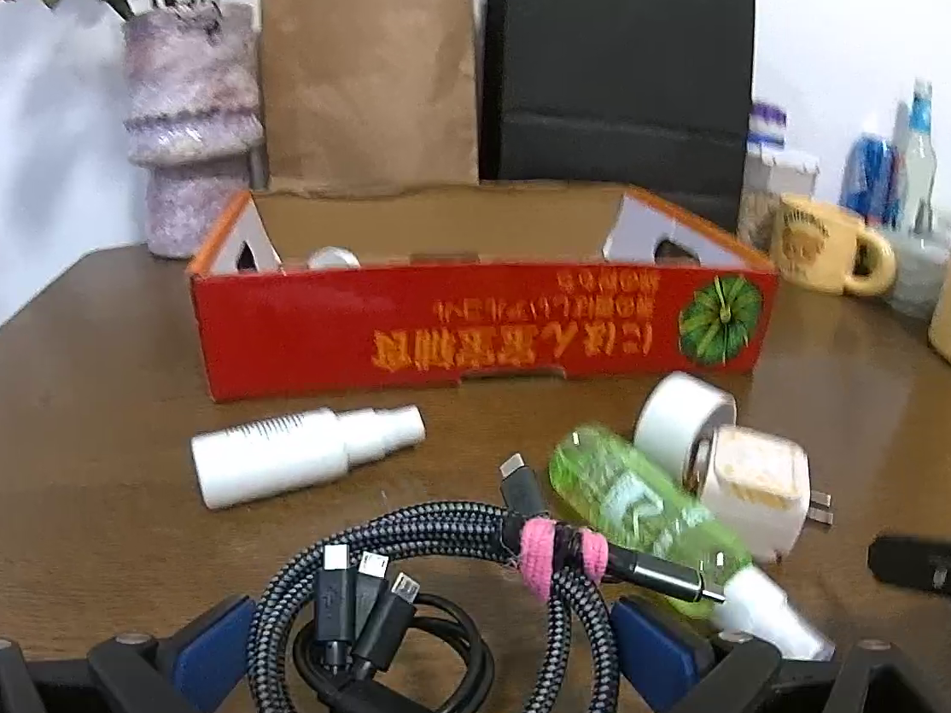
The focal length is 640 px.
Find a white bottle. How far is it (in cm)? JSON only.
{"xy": [305, 449], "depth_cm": 25.0}
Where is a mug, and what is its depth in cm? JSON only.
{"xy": [817, 237], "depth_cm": 51.6}
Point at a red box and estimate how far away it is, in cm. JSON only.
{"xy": [504, 276], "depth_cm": 30.6}
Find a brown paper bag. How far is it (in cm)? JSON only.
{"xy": [366, 63], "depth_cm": 51.9}
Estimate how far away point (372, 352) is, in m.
0.32
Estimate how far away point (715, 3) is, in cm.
45.6
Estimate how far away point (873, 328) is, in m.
0.47
